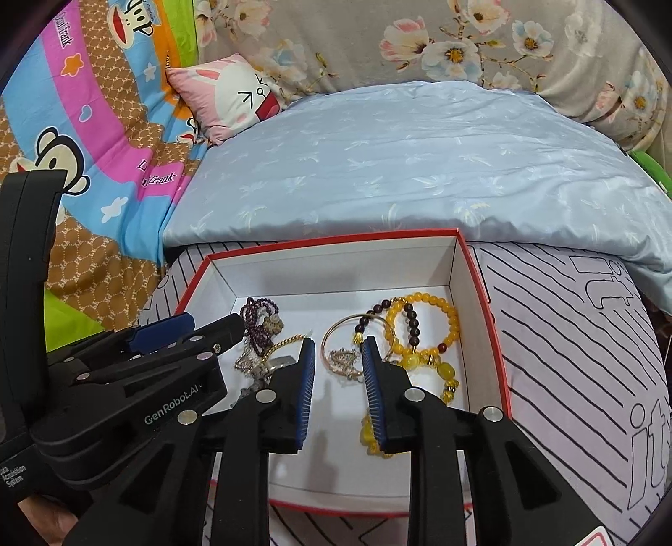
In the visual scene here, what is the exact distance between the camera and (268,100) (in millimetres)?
758

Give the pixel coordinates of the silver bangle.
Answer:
(336, 336)

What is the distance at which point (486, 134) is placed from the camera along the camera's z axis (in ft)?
1.281

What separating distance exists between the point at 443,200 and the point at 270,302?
21.0 cm

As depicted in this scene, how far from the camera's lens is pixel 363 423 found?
164mm

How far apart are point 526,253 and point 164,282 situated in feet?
1.560

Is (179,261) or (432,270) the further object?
(179,261)

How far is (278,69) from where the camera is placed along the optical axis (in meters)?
0.732

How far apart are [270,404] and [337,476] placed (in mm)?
118

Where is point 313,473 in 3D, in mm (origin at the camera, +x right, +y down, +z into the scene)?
(-16, 132, 144)

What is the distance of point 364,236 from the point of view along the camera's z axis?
0.200 m

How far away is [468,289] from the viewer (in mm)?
168

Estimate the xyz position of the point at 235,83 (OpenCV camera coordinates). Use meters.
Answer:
(-0.337, -0.659, 0.623)

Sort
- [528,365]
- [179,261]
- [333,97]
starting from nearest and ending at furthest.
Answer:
[528,365] → [179,261] → [333,97]

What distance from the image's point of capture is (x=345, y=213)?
275 mm

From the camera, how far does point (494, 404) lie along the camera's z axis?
0.356ft

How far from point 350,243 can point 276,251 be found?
0.064 metres

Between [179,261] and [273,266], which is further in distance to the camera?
[179,261]
